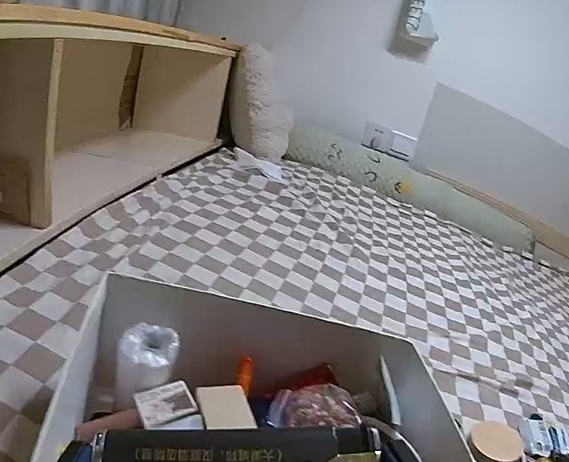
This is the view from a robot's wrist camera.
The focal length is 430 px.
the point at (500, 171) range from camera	1.350 metres
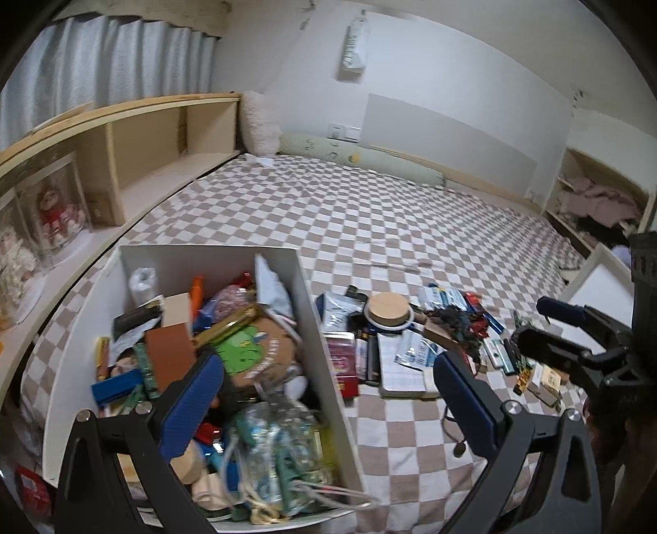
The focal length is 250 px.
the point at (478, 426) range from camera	0.064 metres
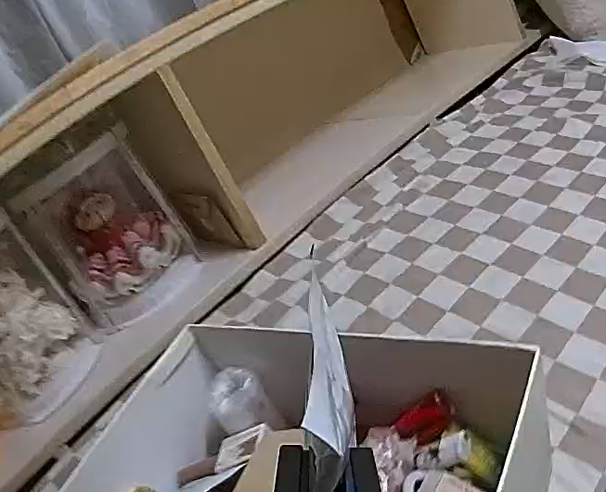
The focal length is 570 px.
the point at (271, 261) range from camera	0.703 metres
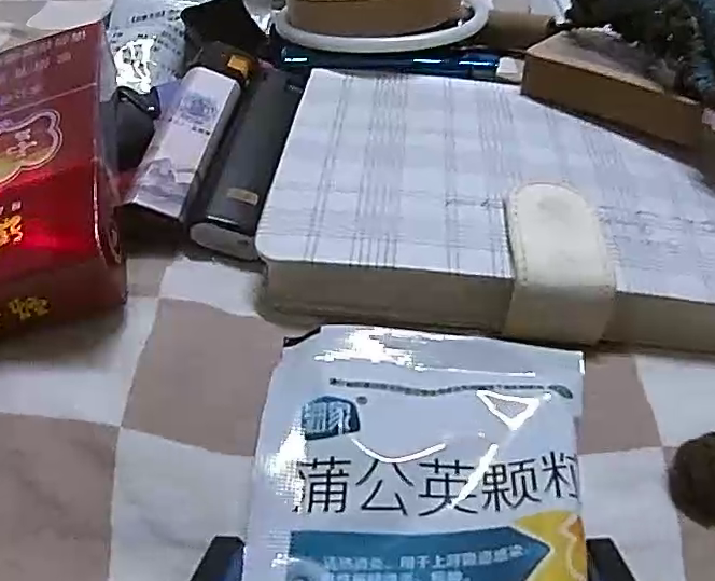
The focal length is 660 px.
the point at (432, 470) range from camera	0.117 metres
